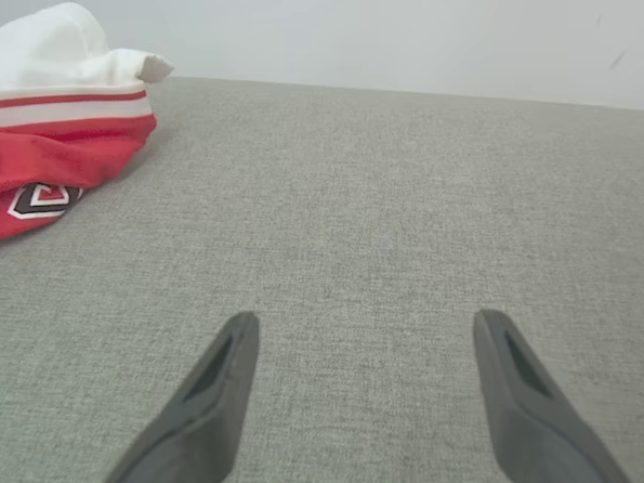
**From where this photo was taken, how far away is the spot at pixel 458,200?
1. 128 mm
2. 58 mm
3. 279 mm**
3.

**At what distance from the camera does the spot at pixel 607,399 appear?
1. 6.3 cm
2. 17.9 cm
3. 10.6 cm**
2.

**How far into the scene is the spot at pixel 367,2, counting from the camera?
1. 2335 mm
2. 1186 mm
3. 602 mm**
3.

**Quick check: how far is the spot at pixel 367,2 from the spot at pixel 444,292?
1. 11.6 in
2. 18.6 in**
2.

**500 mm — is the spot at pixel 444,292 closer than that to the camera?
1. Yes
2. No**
1.

